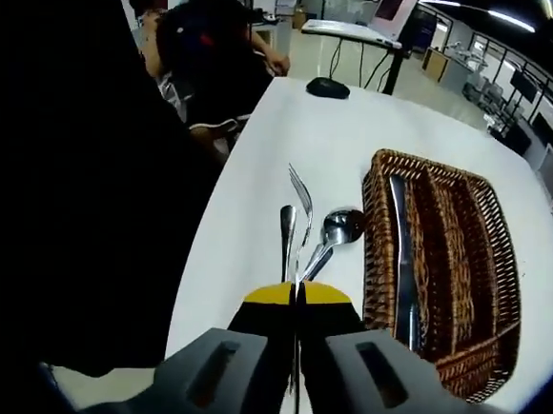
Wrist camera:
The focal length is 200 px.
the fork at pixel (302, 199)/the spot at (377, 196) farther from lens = The fork at pixel (302, 199)
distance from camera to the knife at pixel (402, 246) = 19.0 centimeters
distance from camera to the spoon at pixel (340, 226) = 21.5 centimeters
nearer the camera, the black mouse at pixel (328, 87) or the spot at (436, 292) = The spot at (436, 292)
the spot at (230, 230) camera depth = 22.2 centimeters
